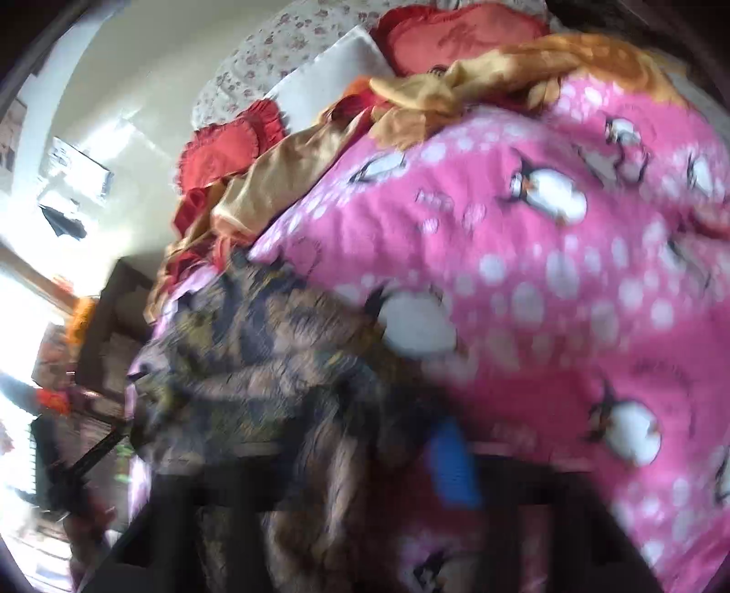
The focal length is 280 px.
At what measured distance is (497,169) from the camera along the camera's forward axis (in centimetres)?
13.8

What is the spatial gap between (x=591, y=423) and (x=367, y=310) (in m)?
0.130

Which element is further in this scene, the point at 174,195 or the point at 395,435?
the point at 174,195

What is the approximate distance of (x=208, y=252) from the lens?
30.6 centimetres

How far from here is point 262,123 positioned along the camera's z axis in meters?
0.495

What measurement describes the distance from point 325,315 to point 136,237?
1.711 m

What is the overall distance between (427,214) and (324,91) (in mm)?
541

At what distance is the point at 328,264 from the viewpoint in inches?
6.79

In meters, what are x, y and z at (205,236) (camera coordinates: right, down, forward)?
(-0.214, -0.114, 0.314)

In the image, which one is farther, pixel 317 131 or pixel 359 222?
pixel 317 131

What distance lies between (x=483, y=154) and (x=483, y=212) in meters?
0.046

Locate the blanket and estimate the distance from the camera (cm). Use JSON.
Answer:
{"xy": [548, 274], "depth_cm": 12.0}

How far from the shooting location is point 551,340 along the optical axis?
11.9 cm

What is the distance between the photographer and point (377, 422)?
9.8 cm

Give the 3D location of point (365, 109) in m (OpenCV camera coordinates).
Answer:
(-0.003, -0.233, 0.241)

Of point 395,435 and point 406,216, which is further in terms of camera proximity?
point 406,216

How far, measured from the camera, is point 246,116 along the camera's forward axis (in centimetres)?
49.5

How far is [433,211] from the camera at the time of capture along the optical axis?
15.4 cm
